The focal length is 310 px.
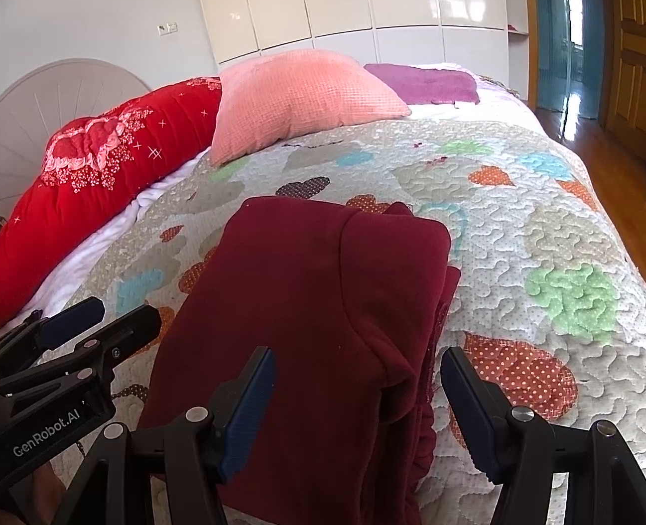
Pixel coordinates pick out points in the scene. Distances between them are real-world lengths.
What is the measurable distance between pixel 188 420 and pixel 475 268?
250 millimetres

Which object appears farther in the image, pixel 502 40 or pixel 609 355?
pixel 502 40

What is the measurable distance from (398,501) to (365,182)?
36.6cm

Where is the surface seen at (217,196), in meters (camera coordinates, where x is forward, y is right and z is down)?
(0.489, -0.179, -0.110)

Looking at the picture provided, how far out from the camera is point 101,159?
51.2 cm

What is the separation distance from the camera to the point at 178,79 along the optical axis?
1.664m

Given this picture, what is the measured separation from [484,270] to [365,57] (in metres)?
1.946

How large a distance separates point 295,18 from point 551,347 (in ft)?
7.401

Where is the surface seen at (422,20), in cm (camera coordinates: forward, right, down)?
(137.9, 55.5, -150.2)

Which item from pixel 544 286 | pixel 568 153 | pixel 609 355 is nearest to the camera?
pixel 609 355

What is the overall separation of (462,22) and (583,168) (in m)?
1.598

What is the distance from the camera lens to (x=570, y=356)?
6.38 inches

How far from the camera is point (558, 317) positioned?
0.618 feet

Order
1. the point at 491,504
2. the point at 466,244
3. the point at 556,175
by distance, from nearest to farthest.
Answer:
the point at 491,504 < the point at 466,244 < the point at 556,175

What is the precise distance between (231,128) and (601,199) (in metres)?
1.684

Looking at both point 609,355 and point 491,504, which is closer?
point 491,504

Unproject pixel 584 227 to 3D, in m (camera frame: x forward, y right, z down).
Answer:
(0.248, 0.287, -0.043)

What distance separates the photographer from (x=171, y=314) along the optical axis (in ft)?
0.972

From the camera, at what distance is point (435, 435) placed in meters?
0.153

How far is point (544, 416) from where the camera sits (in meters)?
0.139

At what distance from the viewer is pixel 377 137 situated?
0.520 meters

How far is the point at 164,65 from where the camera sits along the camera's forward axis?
152.0cm

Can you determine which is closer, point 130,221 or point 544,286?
point 544,286
